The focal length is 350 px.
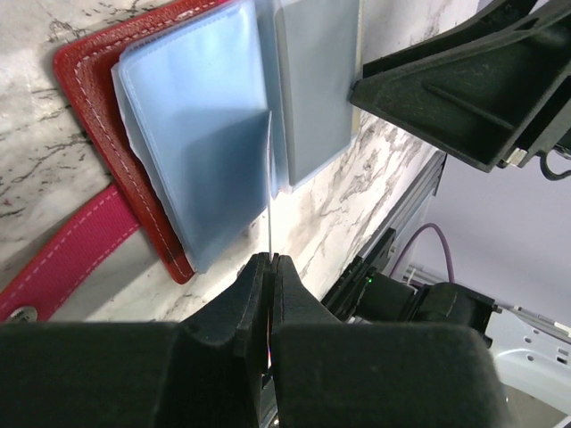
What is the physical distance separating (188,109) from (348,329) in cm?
10.2

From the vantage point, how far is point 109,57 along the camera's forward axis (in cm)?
9.6

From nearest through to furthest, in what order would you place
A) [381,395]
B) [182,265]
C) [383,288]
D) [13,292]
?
[381,395] < [13,292] < [182,265] < [383,288]

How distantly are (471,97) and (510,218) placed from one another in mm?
529

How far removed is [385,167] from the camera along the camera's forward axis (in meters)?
0.36

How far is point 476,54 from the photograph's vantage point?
163mm

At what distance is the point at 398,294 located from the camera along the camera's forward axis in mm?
413

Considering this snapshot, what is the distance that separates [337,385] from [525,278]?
0.77m

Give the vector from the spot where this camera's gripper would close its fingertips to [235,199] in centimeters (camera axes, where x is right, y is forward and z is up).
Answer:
(-1.7, 0.6, 2.7)

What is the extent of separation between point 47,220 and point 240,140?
73mm

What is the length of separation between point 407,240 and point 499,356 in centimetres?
30.5

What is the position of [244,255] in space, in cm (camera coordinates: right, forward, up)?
(-2.5, 20.1, -2.1)

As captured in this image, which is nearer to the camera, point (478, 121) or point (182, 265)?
point (182, 265)

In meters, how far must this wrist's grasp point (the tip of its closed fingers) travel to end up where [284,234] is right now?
0.08

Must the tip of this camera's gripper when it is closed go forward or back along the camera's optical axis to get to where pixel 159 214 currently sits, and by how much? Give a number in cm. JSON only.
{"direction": "back", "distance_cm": 1.9}

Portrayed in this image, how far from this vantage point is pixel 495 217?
0.62 metres

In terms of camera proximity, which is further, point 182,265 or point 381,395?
point 182,265

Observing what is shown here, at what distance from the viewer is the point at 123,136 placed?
0.353ft

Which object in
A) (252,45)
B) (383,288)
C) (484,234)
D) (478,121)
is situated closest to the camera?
(252,45)

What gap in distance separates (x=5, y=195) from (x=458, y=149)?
18.9 centimetres

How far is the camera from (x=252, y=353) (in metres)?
0.07

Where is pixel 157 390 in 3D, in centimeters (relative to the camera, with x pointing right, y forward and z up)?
(-1.2, 3.2, -1.6)

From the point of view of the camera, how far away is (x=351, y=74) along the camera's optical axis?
0.18 m

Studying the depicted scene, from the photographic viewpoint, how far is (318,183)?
245mm

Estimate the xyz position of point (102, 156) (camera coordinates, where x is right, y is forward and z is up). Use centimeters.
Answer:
(-5.8, 10.8, 1.9)

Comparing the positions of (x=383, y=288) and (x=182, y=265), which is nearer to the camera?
(x=182, y=265)

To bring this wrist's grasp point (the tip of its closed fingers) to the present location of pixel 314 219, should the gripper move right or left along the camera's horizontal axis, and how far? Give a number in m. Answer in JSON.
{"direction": "right", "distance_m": 0.026}
